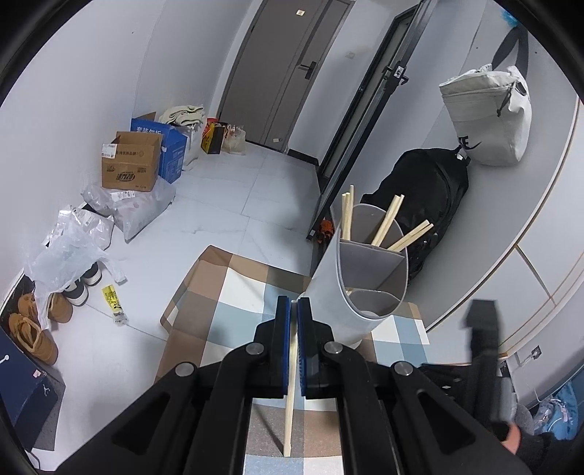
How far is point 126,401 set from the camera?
1.230 feet

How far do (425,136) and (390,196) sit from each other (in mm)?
395

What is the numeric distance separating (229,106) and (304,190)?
132.7cm

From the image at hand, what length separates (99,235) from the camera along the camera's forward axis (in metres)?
0.645

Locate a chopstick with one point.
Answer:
(289, 398)

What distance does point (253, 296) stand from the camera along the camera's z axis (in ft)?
1.044

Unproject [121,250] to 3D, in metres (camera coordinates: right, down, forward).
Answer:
(-0.679, 0.003, 0.711)

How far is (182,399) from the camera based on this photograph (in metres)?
0.051

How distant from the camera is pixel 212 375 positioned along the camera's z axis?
2.63 inches

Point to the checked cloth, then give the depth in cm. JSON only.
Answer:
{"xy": [233, 303], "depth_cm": 29.7}

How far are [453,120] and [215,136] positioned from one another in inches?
66.34

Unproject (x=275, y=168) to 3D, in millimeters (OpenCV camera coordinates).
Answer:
(-145, -711, 1889)

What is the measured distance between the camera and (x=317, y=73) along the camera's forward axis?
1.743m

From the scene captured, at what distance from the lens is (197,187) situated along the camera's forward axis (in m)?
1.229

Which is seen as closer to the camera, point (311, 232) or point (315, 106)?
point (311, 232)

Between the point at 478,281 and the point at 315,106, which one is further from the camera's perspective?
the point at 315,106

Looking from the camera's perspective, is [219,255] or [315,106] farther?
[315,106]

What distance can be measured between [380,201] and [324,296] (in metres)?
0.445

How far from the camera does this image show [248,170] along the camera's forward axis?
165.4 centimetres
